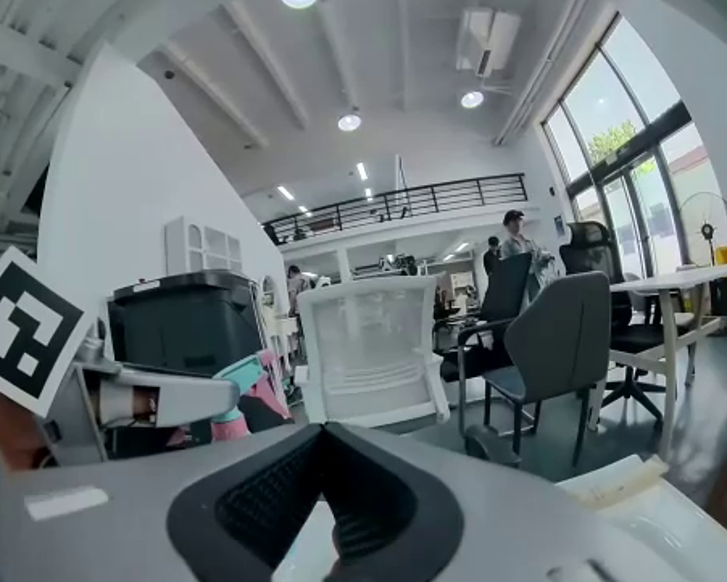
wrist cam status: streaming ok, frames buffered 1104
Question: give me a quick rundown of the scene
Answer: It's a bright, high-ceilinged workspace with a railed upper level and tall windows on the right. Several office chairs fill the middle, with a large dark bin on the left and a few people in the background. Part of the gripper is in the foreground.

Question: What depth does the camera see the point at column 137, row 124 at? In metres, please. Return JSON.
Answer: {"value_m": 1.49}

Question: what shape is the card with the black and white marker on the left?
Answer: It's square, tilted so it looks a bit like a diamond.

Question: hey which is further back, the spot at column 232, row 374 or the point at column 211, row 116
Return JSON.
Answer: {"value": "point at column 211, row 116"}

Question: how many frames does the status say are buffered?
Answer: The status says 1104 frames are buffered.

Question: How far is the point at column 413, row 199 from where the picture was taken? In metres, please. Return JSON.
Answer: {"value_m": 5.66}

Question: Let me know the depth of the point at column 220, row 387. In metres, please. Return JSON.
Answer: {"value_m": 0.16}

